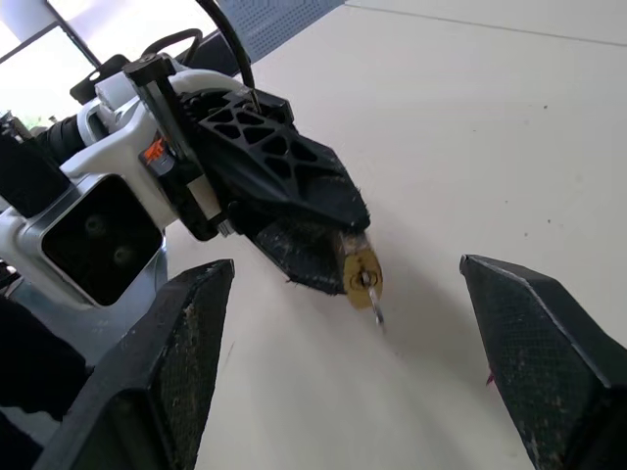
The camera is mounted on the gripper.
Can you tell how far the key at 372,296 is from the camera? 11.7 cm.
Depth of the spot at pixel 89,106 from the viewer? 19.9 cm.
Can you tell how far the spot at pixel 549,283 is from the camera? 7.4 cm.
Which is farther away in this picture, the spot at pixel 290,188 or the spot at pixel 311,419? The spot at pixel 311,419.
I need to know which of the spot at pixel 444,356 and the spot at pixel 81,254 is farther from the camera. The spot at pixel 444,356.
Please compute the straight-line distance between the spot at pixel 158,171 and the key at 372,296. 8.6 cm.
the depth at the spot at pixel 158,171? 13.7 cm.
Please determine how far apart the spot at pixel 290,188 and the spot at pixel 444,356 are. 12.7 cm.
